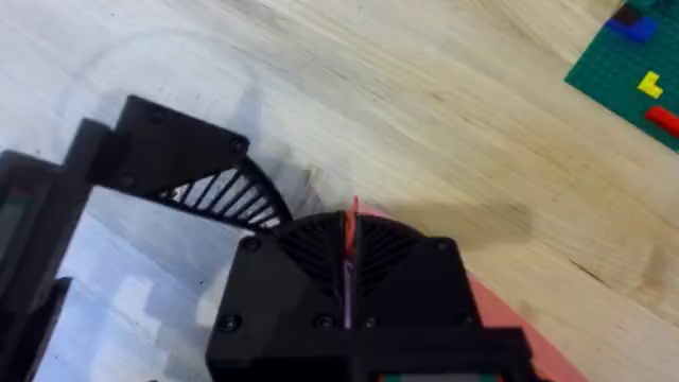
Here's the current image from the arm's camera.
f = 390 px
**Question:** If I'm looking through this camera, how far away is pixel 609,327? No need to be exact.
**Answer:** 29 cm.

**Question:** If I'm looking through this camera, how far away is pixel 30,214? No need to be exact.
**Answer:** 13 cm.

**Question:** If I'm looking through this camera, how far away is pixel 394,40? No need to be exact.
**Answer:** 33 cm.

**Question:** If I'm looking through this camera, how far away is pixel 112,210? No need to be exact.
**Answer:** 32 cm.

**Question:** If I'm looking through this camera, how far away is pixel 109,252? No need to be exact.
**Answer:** 31 cm.

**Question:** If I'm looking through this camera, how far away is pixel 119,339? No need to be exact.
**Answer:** 30 cm.

